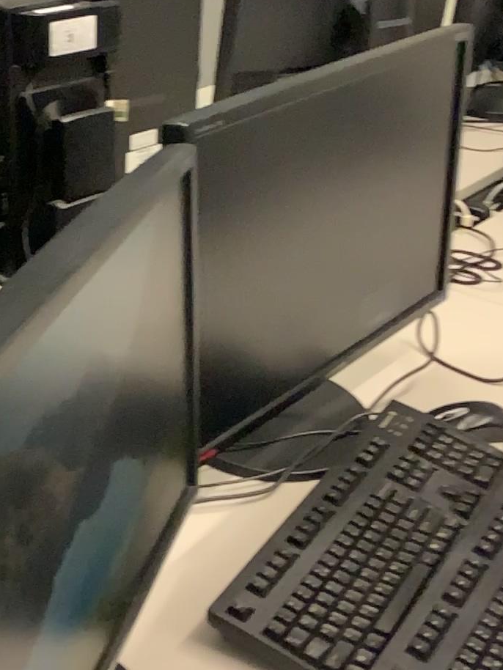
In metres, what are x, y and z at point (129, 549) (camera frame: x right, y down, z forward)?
(-0.10, 0.18, 0.98)

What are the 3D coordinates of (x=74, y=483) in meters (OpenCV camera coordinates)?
(-0.13, 0.11, 0.83)

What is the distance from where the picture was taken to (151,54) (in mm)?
1541

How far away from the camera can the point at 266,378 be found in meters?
1.26

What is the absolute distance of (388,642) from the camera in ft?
3.48

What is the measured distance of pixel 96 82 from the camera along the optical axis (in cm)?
145

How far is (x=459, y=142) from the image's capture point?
2.56 meters

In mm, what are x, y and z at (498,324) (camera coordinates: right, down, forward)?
(356, -17, 1728)

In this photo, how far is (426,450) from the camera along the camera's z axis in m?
1.35

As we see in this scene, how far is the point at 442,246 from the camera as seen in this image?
1599 mm

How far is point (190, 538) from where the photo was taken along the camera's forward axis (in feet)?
3.93

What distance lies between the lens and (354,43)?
2339 mm
